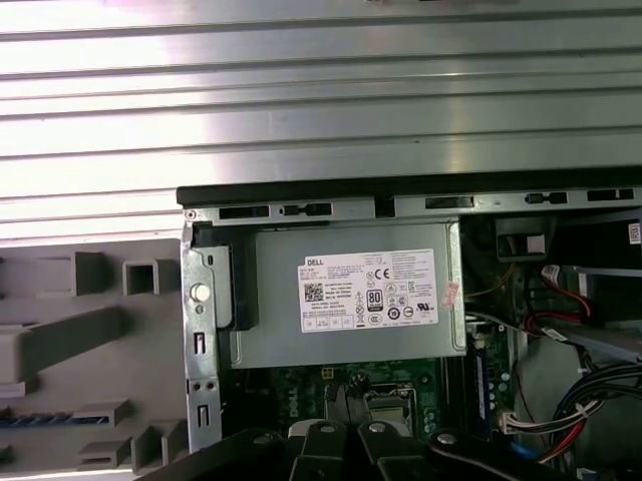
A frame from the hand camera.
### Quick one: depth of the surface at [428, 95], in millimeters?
389

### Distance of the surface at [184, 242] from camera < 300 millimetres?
Yes

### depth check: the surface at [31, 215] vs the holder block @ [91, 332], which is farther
surface at [31, 215]

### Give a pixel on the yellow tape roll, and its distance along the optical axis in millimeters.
Not in frame

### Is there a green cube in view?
No

